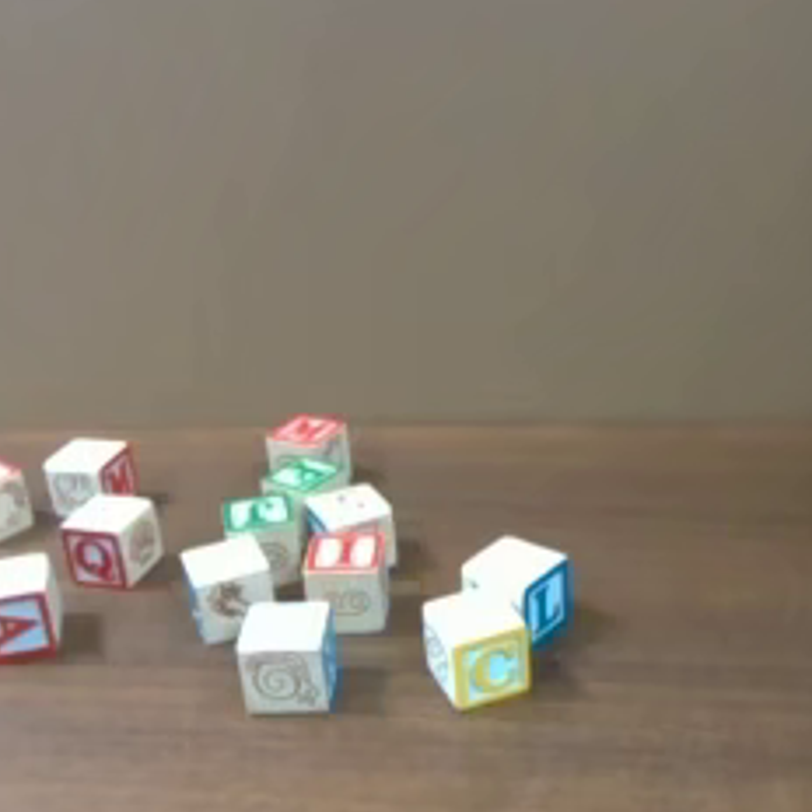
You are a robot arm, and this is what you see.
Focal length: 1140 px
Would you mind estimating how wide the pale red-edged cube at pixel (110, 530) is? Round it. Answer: Looks like 4 centimeters.
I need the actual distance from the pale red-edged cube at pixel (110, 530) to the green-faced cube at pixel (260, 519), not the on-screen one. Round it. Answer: About 7 centimeters, straight-line.
